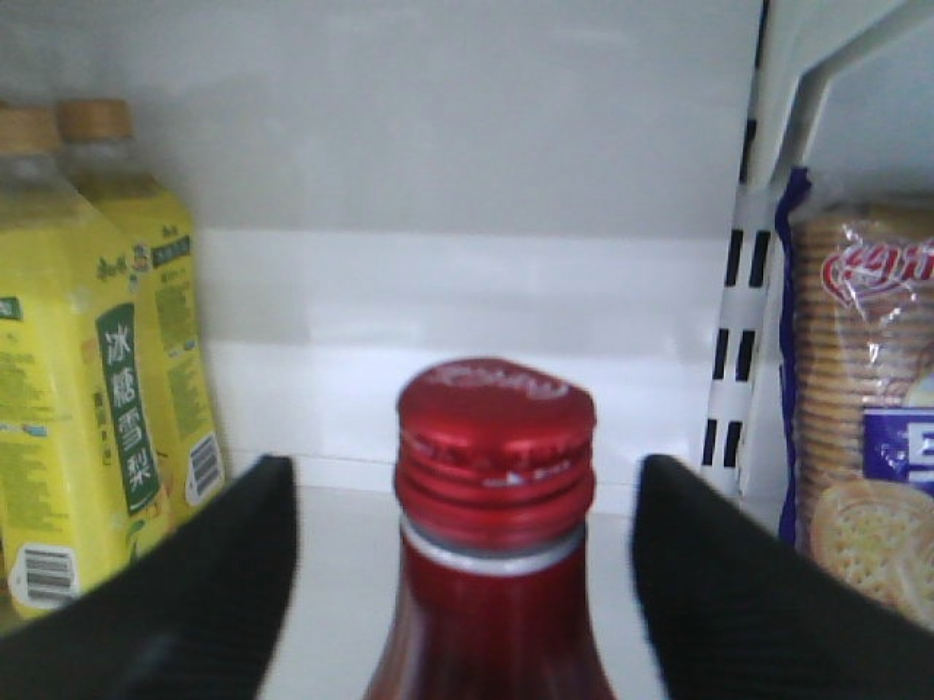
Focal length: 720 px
<question>Should a gripper that must stay clear of the biscuit pack avoid moving left from the red cap at pixel (496,429), as seen by the camera?</question>
<answer>no</answer>
<question>Hand placement for shoving the biscuit pack away from the gripper: right or left side of it, from the camera's view?</question>
<answer>left</answer>
<question>If the gripper always grabs whichever remaining object is closest to the camera, would it grab the red cap at pixel (496,429) later than the biscuit pack?</question>
<answer>no</answer>
<question>With a depth crop keeping only points farther than some threshold, which of the biscuit pack or the red cap at pixel (496,429) could be kept while the other is removed?</question>
<answer>the biscuit pack</answer>
